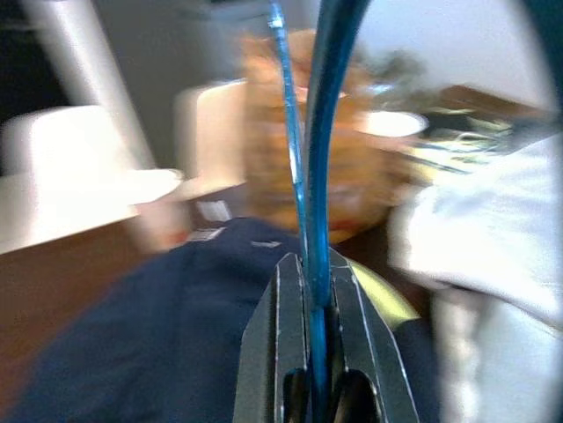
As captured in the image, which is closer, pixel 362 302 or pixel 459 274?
pixel 362 302

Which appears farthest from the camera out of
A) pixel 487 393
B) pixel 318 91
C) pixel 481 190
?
pixel 481 190

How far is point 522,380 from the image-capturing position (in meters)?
0.226

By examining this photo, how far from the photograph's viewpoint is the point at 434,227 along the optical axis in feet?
1.091

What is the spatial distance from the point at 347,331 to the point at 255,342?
0.062 feet

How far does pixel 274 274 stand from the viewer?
88mm

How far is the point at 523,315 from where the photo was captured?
243mm

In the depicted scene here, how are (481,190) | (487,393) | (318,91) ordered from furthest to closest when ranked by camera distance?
(481,190), (487,393), (318,91)

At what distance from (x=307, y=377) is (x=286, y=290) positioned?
2.1cm

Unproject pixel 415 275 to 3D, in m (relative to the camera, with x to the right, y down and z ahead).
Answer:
(0.119, 0.059, 0.329)

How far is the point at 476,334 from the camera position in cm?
26.3

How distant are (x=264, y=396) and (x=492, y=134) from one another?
0.682 metres

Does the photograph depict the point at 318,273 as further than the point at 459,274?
No

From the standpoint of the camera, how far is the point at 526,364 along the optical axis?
22.9cm

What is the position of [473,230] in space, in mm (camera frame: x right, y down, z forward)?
(158, 16, 302)

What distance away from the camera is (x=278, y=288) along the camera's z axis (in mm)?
84

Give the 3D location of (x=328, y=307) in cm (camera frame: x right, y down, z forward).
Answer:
(0.9, 2.1, 8.0)

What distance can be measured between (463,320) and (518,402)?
65 mm

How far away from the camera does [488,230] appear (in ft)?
0.963

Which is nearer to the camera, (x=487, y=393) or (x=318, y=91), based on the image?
(x=318, y=91)

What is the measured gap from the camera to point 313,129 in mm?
65

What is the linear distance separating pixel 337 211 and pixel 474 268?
0.473ft
